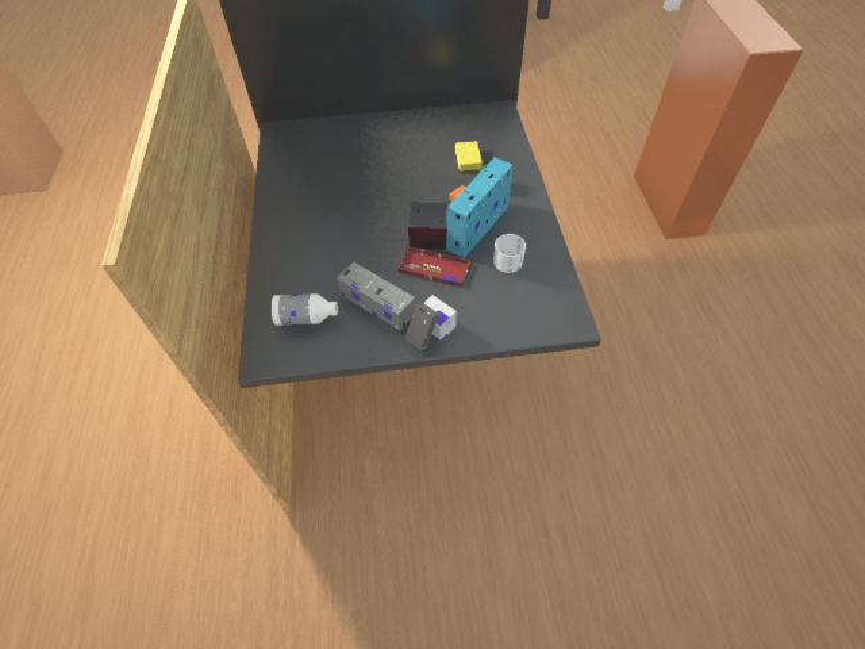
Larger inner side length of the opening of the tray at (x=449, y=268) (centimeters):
15.1 centimetres
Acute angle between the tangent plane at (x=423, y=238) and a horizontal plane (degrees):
90 deg
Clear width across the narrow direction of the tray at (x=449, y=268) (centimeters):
6.9 centimetres
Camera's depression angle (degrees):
54 deg
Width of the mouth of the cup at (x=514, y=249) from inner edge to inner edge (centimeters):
6.7 centimetres
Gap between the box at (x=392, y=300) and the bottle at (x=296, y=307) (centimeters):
3.9 centimetres
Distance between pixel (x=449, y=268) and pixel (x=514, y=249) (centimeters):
16.4 centimetres
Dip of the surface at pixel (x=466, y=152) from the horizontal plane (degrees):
0 deg
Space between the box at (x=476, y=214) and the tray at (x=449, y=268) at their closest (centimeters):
1.3 centimetres
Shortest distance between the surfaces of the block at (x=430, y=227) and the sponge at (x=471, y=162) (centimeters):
20.3 centimetres
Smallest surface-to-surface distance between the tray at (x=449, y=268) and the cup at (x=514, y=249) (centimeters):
5.7 centimetres
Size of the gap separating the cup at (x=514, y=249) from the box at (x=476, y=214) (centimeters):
5.8 centimetres
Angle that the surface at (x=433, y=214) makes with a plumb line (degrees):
90 deg
